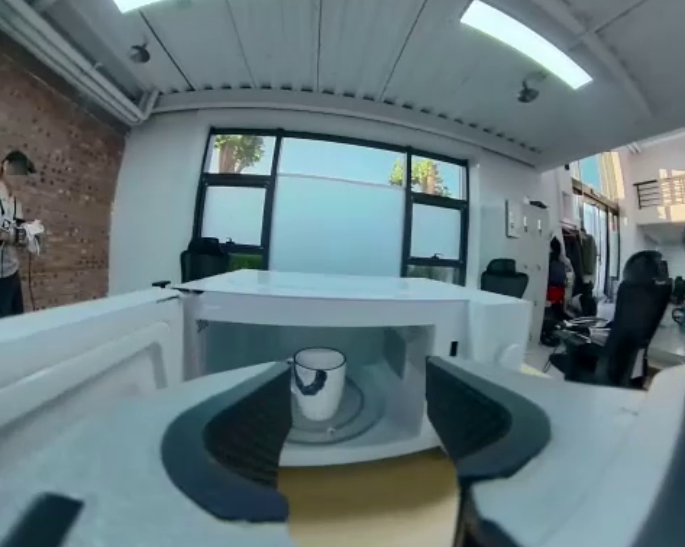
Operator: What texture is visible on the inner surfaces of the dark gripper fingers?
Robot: Fine ridges.
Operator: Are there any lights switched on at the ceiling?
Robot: Yes, there are.
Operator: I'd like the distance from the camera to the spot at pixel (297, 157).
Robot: Approximately 245 centimeters
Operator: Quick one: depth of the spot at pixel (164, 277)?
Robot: Approximately 212 centimeters
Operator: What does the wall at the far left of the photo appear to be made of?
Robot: Reddish-brown brick.
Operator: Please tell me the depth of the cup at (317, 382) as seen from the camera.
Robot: Approximately 31 centimeters
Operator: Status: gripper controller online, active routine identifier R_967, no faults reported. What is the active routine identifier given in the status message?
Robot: The active routine identifier is R_967.
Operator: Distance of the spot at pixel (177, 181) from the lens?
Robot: Approximately 207 centimeters
